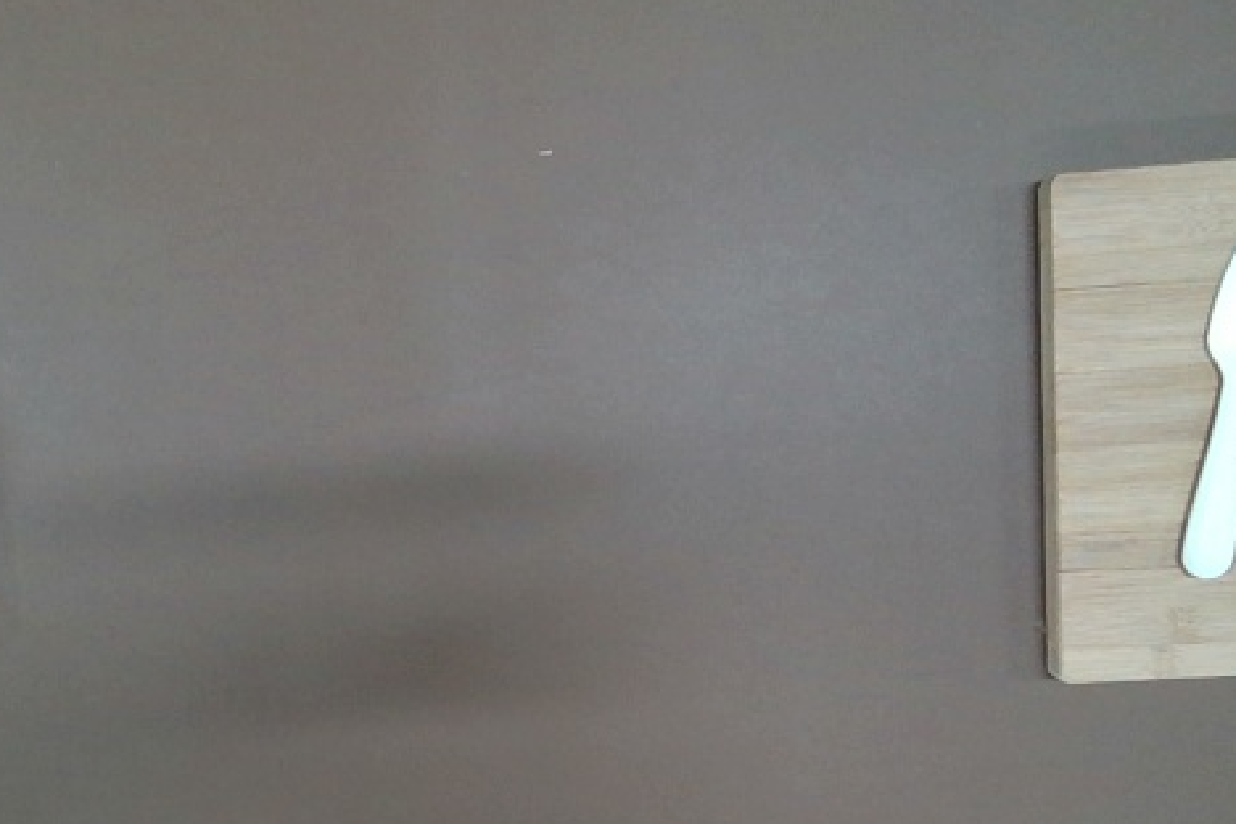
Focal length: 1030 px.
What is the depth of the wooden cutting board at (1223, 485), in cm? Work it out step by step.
Actual size: about 23.6 cm
Edges: (1218, 162), (1227, 674)
Apparent size = sqrt((1227 - 1218)^2 + (674 - 162)^2) = 512 px
Distance = focal length * actual size / apparent size = 1030 * 23.6 / 512 = 47.5 cm
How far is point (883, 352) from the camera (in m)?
0.485
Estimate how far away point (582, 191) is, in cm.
48.6
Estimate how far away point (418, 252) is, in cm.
49.4
